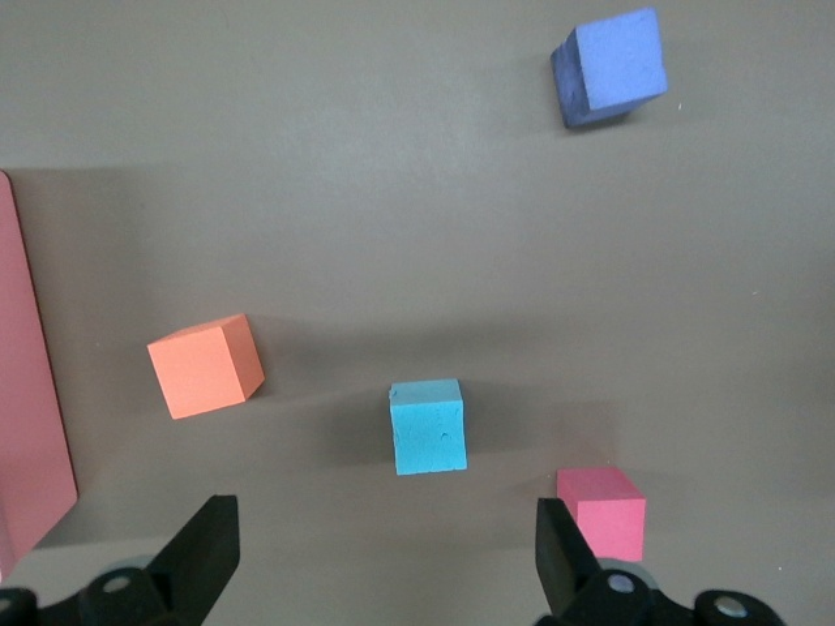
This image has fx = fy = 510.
> Is the orange block located at (205, 365) narrow enough to be grasped by fingers that can open only to 10 cm?
Yes.
> Compared to the orange block located at (205, 365), does the purple block located at (612, 65) lie to the left or the right in this wrist-camera image?
Right.
> Toward the purple block located at (612, 65), does the red block located at (600, 510) need to move up or down in the image?
Up.
> Answer right or left: where is the orange block located at (205, 365) relative to the red block located at (600, 510) in the photo?
Left.
> As seen in the frame, should the purple block located at (612, 65) be carried up or down to reach the orange block located at (205, 365)?
Down.
